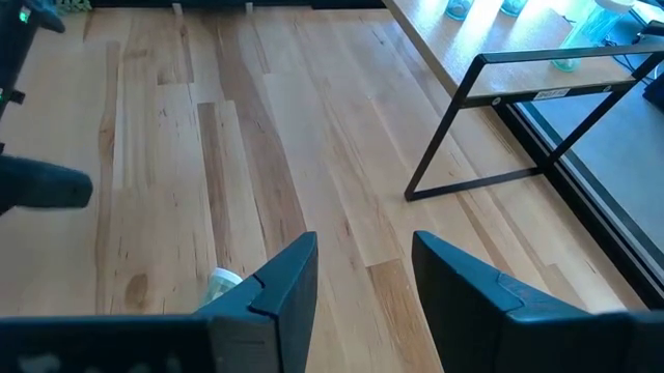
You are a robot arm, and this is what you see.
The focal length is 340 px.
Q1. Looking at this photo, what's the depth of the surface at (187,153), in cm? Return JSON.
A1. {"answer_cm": 36}

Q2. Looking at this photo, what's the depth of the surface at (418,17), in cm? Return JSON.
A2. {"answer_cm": 32}

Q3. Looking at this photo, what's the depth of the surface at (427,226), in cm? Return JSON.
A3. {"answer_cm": 36}

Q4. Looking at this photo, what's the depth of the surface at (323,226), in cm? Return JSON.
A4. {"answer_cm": 34}

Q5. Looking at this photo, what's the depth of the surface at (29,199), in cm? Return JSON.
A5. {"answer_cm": 22}

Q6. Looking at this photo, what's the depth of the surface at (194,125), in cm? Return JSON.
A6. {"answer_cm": 39}

